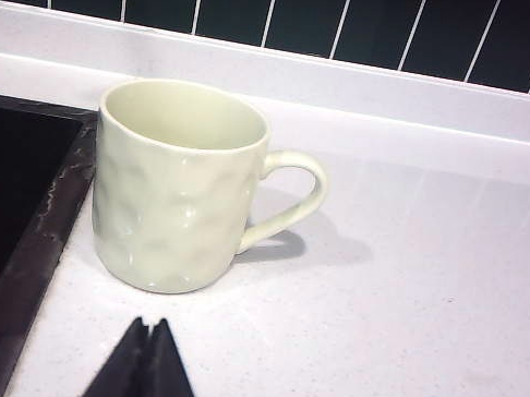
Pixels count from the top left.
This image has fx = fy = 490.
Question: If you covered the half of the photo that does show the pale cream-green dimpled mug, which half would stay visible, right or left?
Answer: Right

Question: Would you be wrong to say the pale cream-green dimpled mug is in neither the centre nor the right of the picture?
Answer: No

